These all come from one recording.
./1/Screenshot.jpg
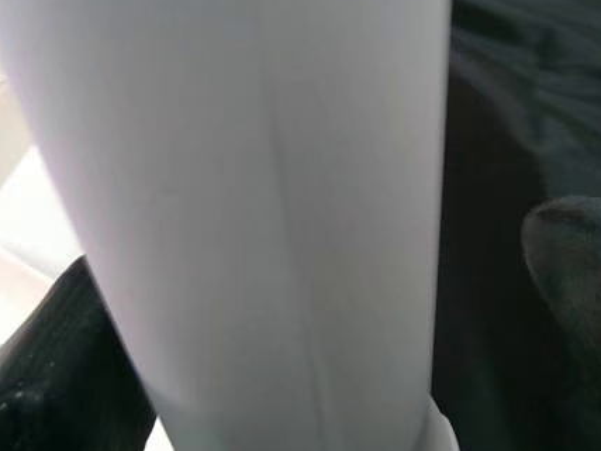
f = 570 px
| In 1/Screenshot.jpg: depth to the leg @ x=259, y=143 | 5.1 cm |
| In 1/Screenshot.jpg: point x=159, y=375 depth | 6.5 cm |
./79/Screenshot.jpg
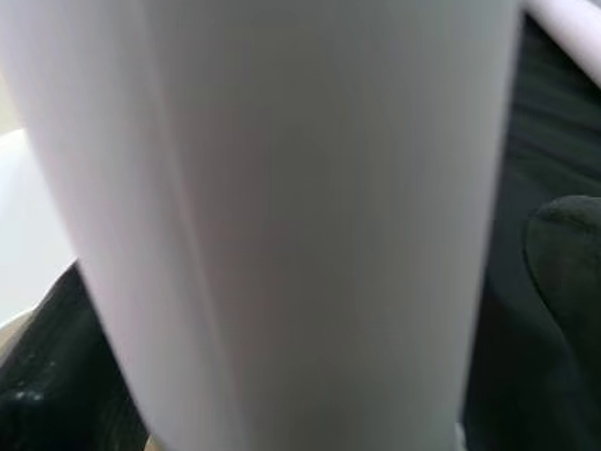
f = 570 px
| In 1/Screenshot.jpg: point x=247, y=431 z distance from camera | 6.5 cm |
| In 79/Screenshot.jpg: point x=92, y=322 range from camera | 6.8 cm |
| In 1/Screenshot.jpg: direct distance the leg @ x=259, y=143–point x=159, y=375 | 3.1 cm |
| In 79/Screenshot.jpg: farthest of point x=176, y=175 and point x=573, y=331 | point x=573, y=331 |
